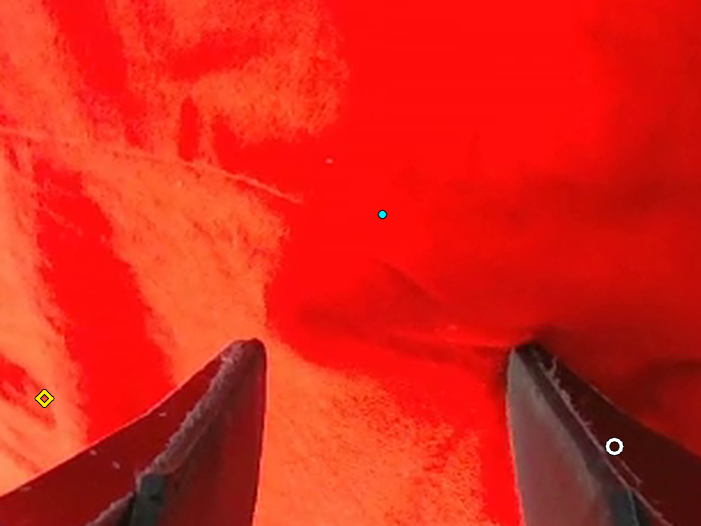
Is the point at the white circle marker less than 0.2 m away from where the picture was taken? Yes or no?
yes
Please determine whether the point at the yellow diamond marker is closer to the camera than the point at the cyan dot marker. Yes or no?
no
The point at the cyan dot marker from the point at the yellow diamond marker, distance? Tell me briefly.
Close to 0.112 m.
